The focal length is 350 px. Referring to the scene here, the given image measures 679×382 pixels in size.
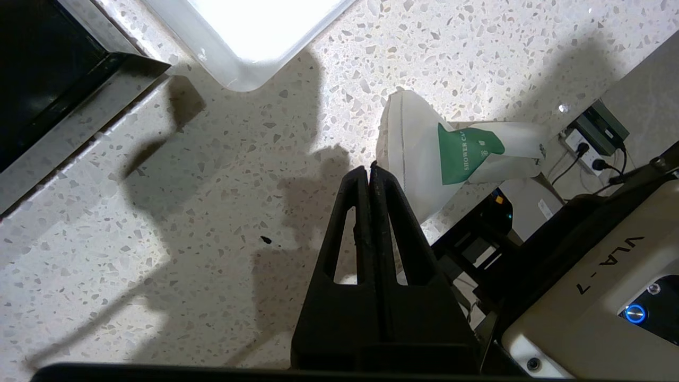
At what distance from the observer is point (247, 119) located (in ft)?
0.549

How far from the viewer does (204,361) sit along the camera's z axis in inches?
7.83

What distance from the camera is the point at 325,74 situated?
6.60 inches

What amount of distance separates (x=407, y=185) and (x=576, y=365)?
0.176m

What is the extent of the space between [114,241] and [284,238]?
84 mm

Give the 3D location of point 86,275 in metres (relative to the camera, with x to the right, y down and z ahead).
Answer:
(-0.128, 0.041, 0.173)

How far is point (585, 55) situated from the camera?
0.621ft

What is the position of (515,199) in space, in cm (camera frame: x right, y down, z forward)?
(47.8, 1.2, 93.2)

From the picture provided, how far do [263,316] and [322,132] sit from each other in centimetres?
11.0

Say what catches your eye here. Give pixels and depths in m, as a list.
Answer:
- shower cap packet (451, 154): 0.147 m

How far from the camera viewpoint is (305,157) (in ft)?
0.581

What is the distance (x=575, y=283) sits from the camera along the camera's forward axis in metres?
0.266

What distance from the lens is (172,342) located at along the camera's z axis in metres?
0.191

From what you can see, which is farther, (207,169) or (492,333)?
(492,333)

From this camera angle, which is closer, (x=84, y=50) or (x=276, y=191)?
(x=84, y=50)

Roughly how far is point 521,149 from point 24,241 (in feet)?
0.772

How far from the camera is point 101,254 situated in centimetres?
17.2

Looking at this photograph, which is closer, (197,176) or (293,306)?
(197,176)
